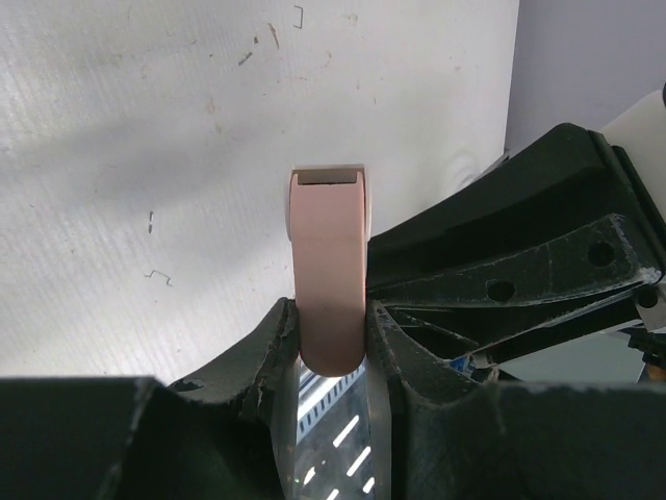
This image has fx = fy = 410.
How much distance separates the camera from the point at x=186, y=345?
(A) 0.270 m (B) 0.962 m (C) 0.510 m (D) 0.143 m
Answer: A
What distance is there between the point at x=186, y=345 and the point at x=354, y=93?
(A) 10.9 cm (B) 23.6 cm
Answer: B
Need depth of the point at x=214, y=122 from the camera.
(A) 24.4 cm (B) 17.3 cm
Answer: A
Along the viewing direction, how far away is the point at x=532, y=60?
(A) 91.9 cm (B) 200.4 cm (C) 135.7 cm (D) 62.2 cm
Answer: D
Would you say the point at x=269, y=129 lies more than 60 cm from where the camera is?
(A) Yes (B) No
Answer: B
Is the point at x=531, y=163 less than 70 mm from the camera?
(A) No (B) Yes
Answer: A
